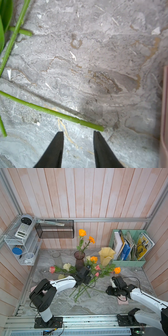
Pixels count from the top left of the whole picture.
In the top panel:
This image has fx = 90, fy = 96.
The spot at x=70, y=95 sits 5 in from the camera.
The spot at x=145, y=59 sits 4 in from the camera.
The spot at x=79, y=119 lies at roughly 5 in from the camera.
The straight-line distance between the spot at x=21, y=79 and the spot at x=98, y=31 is 5 in.
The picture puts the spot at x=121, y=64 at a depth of 4 in.
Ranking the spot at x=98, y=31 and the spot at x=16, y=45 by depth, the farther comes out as the spot at x=16, y=45.
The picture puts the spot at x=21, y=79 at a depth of 6 in.
